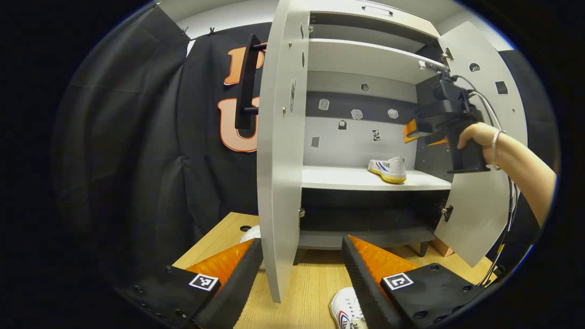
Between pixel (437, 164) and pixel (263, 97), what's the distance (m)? 0.650 m
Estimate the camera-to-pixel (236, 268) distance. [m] 0.096 m
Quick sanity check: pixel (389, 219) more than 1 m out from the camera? no
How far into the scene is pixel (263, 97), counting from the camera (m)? 0.146 m
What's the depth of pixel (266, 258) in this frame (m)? 0.181 m
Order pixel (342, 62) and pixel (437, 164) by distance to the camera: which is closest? pixel (437, 164)
